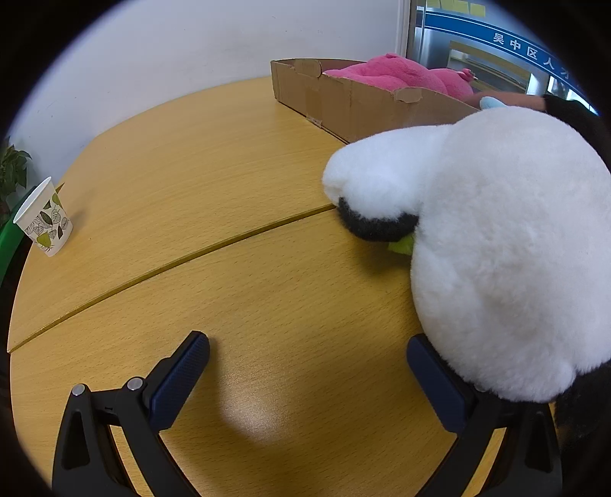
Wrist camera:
[request] Determine whether the spot at (326, 434) is located at a distance greater than 5.9 inches from the camera. Answer yes or no.
[reply] No
[request] Depth-wise, which is further back, the spot at (386, 102) or the spot at (309, 77)?
[reply] The spot at (309, 77)
[request] Give the depth of the spot at (123, 230) relative to the camera. In inches, please.
[reply] 7.1 inches
[request] Determine the distance from the spot at (307, 348) to the spot at (186, 212). In inches, please.
[reply] 6.2 inches
